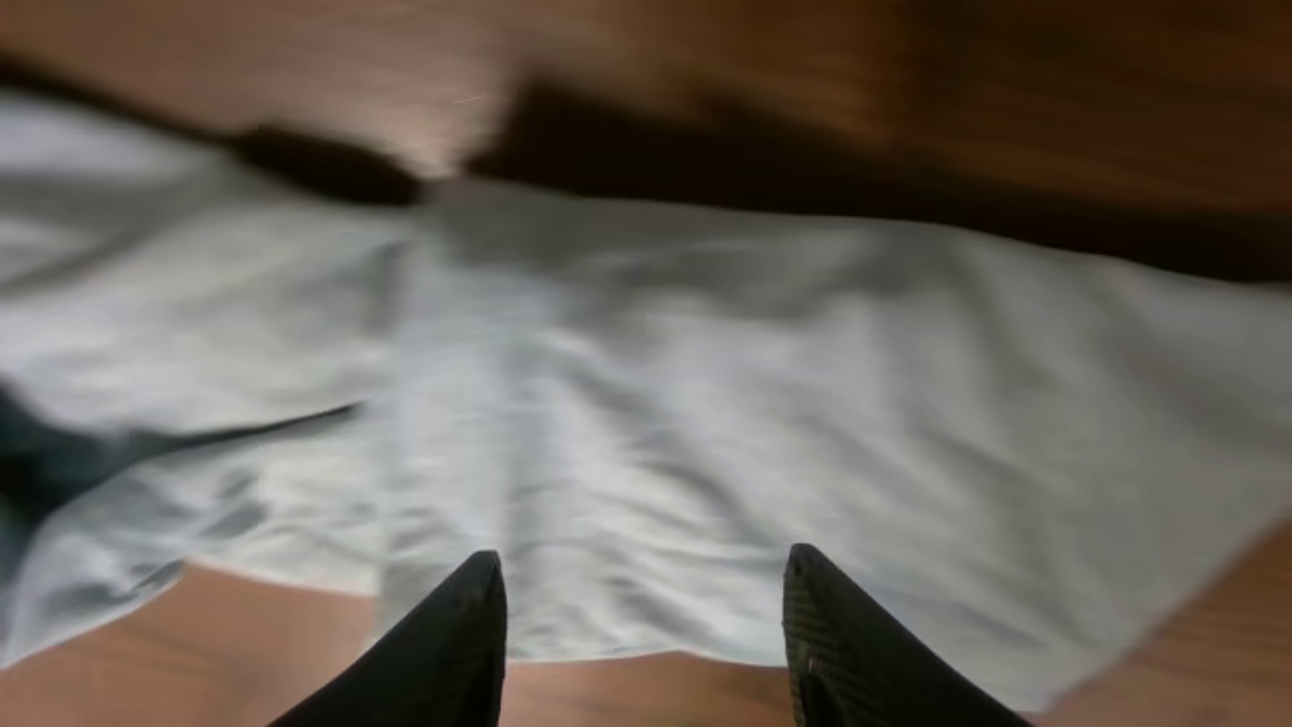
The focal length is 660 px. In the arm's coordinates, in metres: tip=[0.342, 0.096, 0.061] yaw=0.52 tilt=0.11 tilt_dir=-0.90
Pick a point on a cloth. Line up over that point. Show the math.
Cloth: pixel (630, 392)
Where the gripper would land: (637, 405)
Error right in the image ≈ -0.002 m
Error up in the image ≈ 0.003 m
Image right, in the arm's axes = (cos(yaw), sin(yaw)) = (cos(0.52), sin(0.52)) = (0.868, 0.497)
Image up, in the arm's axes = (-sin(yaw), cos(yaw)) = (-0.497, 0.868)
Move = error right × image right + error up × image up = -0.002 × (0.868, 0.497) + 0.003 × (-0.497, 0.868) = (-0.003, 0.002) m
Goal = tip + move = (0.342, 0.096) + (-0.003, 0.002) = (0.339, 0.098) m
Distance to move = √((-0.003)² + 0.002²) = 0.004 m
Already lined up (within 0.02 m)? 0.004 < 0.02, so yes
